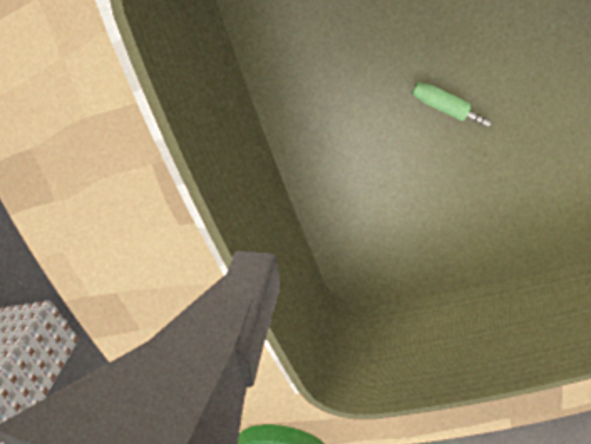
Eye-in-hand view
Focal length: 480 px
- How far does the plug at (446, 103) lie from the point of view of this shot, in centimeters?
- Looks like 21 cm.
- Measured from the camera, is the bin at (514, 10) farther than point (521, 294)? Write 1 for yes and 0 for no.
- 0
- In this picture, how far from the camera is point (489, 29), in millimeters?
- It's about 198 mm away.
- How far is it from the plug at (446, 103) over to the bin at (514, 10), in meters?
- That's roughly 0.06 m.
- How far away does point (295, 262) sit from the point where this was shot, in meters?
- The camera is 0.26 m from point (295, 262).
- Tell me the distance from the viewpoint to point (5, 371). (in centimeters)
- 110 cm, roughly.
